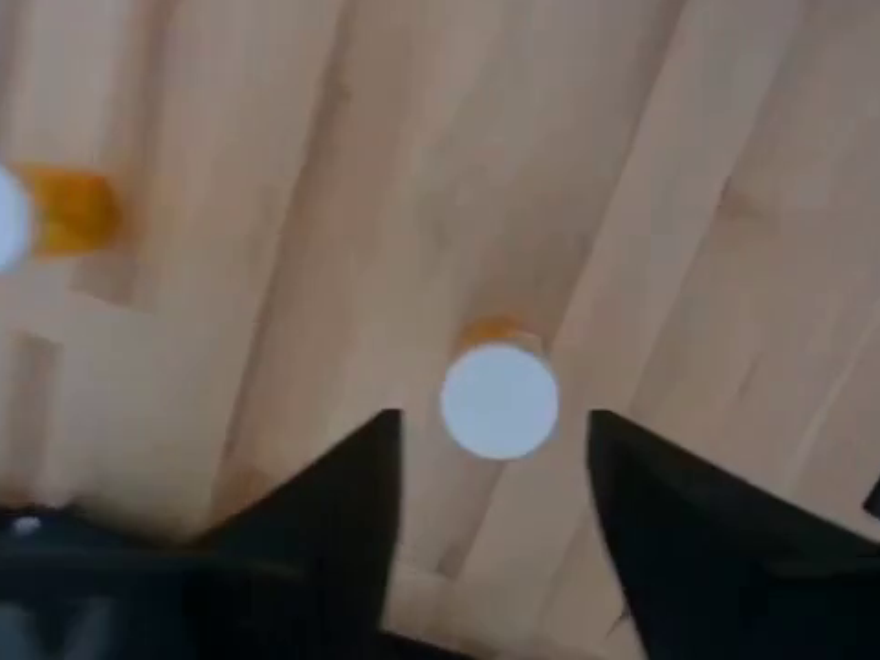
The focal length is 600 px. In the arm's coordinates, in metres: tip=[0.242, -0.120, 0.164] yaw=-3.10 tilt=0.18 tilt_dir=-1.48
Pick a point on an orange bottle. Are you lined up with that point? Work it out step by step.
Orange bottle: pixel (499, 393)
Spot straight below the gripper: (479, 330)
Error right in the picture ~ 0.007 m
Error up in the picture ~ -0.021 m
Picture right, in the arm's axes = (cos(yaw), sin(yaw)) = (cos(-3.10), sin(-3.10)) = (-0.999, -0.042)
Picture up, in the arm's axes = (-sin(yaw), cos(yaw)) = (0.042, -0.999)
Move = error right * picture right + error up * picture up = 0.007 * (-0.999, -0.042) + (-0.021) * (0.042, -0.999) = (-0.008, 0.021) m
Goal = tip + move = (0.242, -0.120) + (-0.008, 0.021) = (0.234, -0.099) m
Length of the move = sqrt((-0.008)**2 + 0.021**2) = 0.022 m
Lined up (within 0.02 m)? 0.022 >= 0.02, so no
